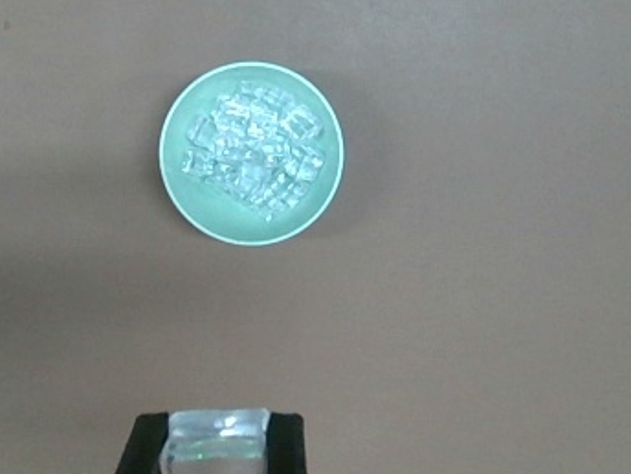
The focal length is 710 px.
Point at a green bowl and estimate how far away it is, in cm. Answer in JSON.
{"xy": [221, 217], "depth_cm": 54.8}
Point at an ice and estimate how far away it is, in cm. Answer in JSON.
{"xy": [213, 452], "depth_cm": 14.2}
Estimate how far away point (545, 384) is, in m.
0.603
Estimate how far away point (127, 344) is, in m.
0.599
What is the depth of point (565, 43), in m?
0.556
